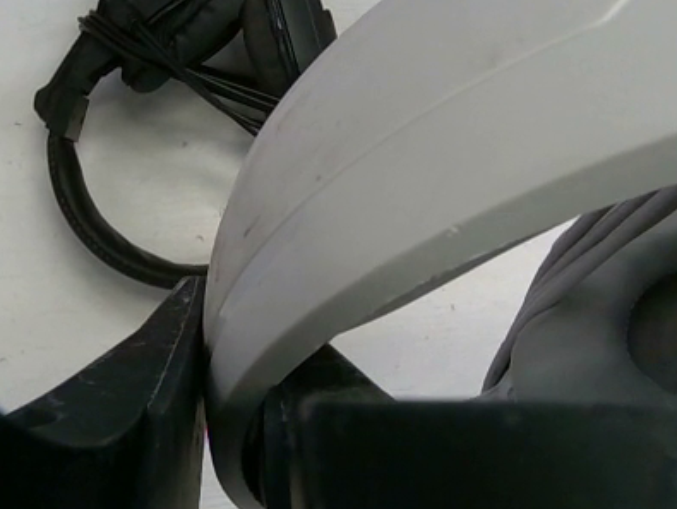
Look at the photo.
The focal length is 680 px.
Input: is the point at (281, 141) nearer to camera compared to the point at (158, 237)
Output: Yes.
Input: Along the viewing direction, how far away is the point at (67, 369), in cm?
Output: 35.3
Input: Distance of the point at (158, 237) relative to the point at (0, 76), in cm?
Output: 13.0
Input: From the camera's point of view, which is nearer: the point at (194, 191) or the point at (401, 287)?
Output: point at (401, 287)
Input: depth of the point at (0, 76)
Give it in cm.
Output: 36.0
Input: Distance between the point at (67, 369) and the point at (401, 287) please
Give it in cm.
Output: 32.5
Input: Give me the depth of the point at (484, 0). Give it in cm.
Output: 8.0
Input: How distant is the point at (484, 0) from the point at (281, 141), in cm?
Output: 3.4
